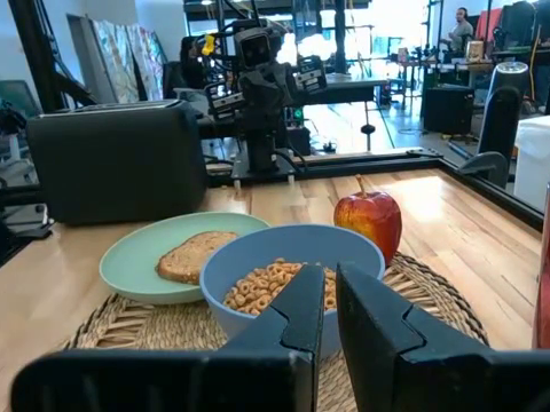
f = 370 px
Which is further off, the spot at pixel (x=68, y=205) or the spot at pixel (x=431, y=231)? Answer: The spot at pixel (x=68, y=205)
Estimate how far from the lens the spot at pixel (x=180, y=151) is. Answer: Approx. 572 millimeters
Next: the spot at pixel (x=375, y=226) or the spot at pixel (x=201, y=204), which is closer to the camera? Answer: The spot at pixel (x=375, y=226)
